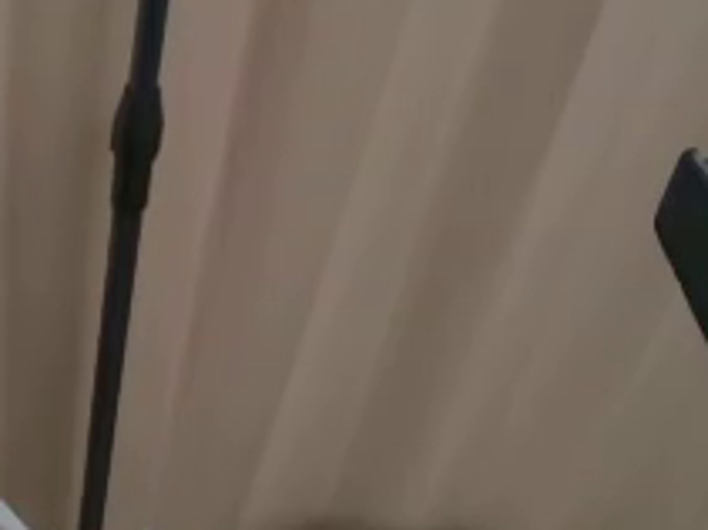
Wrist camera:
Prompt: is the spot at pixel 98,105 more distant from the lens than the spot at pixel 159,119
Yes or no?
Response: yes

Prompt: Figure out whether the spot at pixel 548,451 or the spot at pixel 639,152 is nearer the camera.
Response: The closer one is the spot at pixel 639,152.

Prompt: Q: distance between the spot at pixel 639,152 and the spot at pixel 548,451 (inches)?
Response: About 16.5 inches, straight-line.

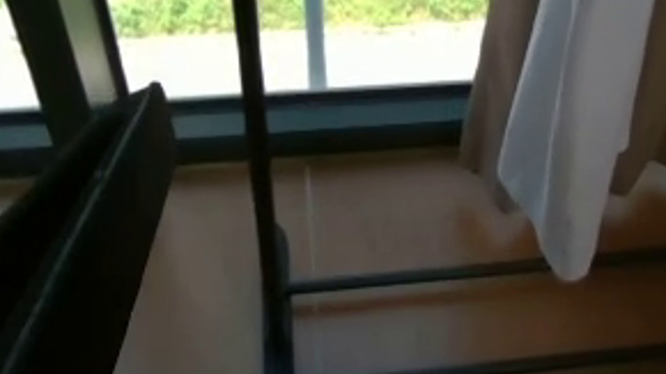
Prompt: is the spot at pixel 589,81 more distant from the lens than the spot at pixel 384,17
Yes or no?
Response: no

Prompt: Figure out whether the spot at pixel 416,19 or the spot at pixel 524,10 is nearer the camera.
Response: The closer one is the spot at pixel 524,10.

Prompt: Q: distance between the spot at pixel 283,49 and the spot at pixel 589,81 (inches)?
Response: About 44.2 inches, straight-line.

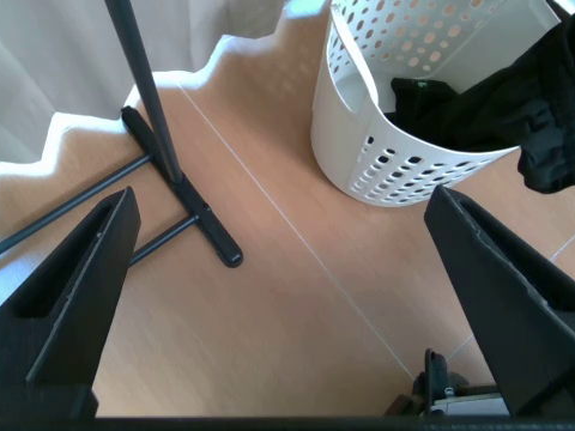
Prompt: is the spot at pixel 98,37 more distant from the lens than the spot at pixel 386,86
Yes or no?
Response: no

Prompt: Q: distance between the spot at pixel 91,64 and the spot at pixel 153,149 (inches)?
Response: About 7.6 inches, straight-line.

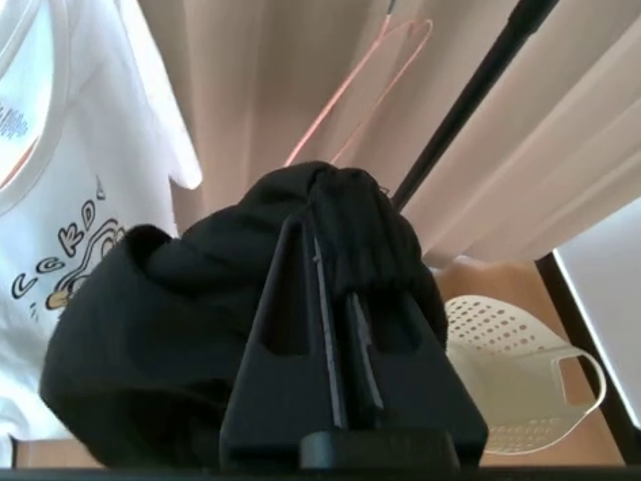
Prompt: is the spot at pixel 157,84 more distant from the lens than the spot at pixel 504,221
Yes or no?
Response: no

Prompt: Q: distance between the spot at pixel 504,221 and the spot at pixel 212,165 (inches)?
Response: About 34.0 inches, straight-line.

